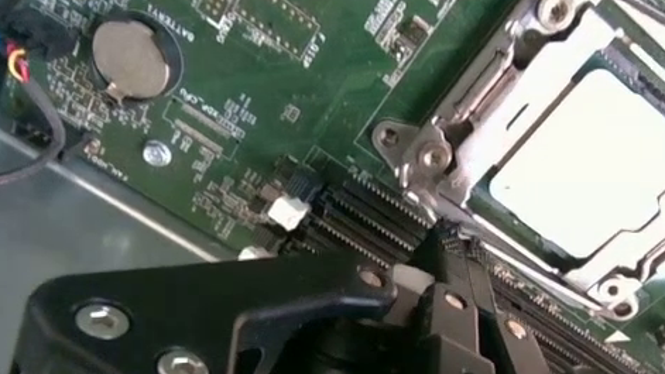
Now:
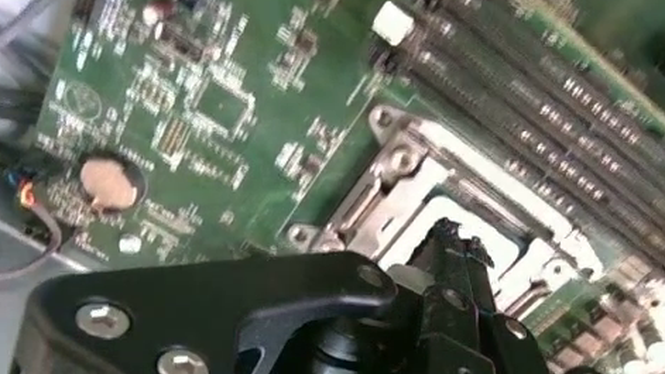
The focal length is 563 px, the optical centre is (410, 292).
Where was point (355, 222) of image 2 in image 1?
[472, 112]
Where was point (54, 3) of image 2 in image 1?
out of view
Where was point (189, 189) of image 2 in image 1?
[242, 71]
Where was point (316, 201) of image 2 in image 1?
[416, 86]
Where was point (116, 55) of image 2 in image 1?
out of view
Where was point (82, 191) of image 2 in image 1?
[94, 73]
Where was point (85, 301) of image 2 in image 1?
on the gripper
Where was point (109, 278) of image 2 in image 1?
on the gripper
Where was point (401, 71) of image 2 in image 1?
out of view
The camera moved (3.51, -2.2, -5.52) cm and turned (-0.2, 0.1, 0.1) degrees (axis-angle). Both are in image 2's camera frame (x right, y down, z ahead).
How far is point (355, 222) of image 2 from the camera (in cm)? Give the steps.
Same point in image 1: (472, 112)
Lens distortion: small
With the camera's turn undone = (472, 112) rotated by (0.2, -0.1, -0.1) degrees = (471, 110)
Shift in x = 471 - 355 = 116 px
Pixels from centre = 471 - 410 = 61 px
Depth = (focal length * move right - pixels from centre * move ahead) / shift = (563 * 3.51 - 61 * (-5.52)) / 116 = (1976.13 - (-336.72)) / 116 = 2312.85 / 116 = 19.9 cm
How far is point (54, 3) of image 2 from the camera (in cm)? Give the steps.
Same point in image 1: out of view, so can't triangulate
Depth ≈ 18.2 cm
